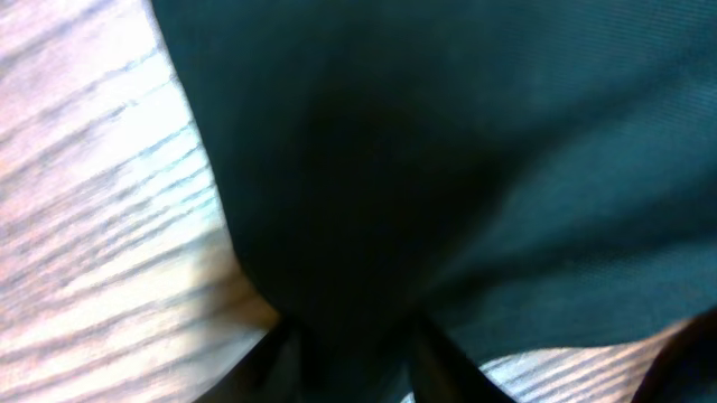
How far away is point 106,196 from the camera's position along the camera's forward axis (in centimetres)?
8.7

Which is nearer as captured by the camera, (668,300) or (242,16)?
(242,16)

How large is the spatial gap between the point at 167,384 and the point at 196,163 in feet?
0.203

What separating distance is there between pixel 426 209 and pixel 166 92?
67mm

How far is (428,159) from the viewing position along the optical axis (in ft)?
0.287

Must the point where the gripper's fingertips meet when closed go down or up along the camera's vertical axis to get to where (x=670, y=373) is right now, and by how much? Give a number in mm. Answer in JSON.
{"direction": "down", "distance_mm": 18}

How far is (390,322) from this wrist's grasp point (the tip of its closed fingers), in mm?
10

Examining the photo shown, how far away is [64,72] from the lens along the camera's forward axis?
0.264 feet

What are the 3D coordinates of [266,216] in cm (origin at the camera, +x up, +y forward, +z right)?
(-0.4, 8.8, -2.2)

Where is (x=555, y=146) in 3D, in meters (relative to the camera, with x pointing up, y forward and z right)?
(0.013, 0.088, 0.049)

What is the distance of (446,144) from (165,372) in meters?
0.095

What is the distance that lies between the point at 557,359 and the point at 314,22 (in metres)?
0.113

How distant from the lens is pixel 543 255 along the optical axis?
0.311ft

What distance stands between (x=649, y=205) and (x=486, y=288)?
0.156 feet

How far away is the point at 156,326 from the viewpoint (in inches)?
3.74

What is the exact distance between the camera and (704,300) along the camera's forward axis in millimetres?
100

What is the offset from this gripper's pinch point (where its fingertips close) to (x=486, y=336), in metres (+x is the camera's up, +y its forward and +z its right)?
(-0.002, 0.003, 0.036)

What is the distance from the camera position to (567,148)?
8.9cm

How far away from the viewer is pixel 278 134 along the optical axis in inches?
3.31

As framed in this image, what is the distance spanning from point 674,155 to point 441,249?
0.064 metres

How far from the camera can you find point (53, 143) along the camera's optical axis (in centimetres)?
8.4

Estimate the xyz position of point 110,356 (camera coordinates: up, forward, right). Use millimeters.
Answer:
(-42, 96, -65)

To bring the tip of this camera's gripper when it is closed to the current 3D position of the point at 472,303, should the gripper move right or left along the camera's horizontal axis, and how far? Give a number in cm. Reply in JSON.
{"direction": "right", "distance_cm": 3.1}
